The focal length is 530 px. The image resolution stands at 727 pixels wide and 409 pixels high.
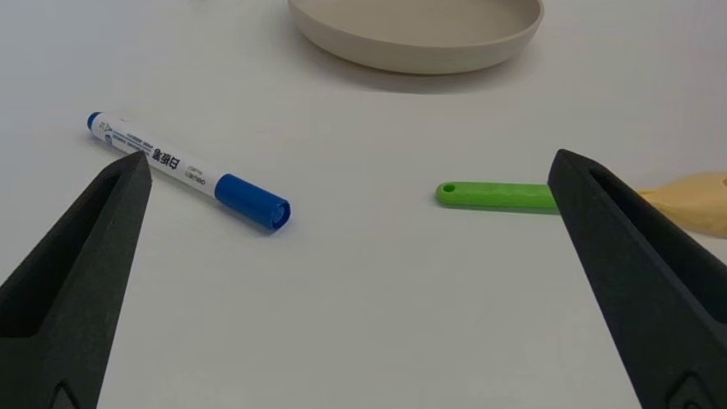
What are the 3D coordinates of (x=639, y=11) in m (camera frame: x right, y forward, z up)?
(0.268, 0.535, 0.188)

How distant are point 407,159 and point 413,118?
48 mm

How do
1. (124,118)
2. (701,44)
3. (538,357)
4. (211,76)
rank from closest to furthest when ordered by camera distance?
1. (538,357)
2. (124,118)
3. (211,76)
4. (701,44)

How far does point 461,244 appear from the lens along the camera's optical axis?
270 mm

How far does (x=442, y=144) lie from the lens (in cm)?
33.5

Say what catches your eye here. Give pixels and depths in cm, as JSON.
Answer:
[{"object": "blue-capped marker", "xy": [187, 169], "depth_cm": 27.8}, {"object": "plate", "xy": [414, 12], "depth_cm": 48.5}, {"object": "spoon", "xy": [715, 203], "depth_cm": 28.8}]

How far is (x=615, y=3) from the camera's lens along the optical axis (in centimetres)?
54.7

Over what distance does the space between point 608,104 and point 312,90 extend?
21.0 centimetres

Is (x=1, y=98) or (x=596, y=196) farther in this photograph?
(x=1, y=98)

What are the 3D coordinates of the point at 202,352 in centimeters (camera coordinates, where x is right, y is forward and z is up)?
(-6.5, 21.1, -6.0)

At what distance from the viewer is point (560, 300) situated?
0.248 m

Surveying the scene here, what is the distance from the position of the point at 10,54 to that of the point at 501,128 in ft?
1.228

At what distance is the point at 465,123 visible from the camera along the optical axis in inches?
14.01

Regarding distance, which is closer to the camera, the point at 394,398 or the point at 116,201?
the point at 116,201

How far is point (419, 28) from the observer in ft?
1.519

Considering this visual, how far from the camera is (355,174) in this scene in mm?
307

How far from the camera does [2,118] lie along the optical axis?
0.324 metres

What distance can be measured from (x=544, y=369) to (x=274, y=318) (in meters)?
0.112
